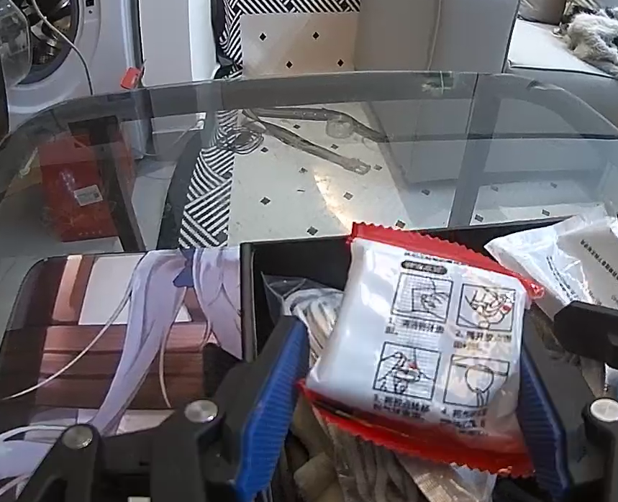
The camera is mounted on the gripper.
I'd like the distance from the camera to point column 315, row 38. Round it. The camera is 149 cm from point column 315, row 38.
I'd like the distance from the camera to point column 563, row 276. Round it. The camera is 15 cm from point column 563, row 276.
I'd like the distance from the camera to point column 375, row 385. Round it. The camera is 10 cm from point column 375, row 385.
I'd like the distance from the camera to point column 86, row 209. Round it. The camera is 30 cm from point column 86, row 209.
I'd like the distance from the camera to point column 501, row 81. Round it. The camera is 50 cm from point column 501, row 81.
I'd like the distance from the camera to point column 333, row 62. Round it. The camera is 156 cm from point column 333, row 62.
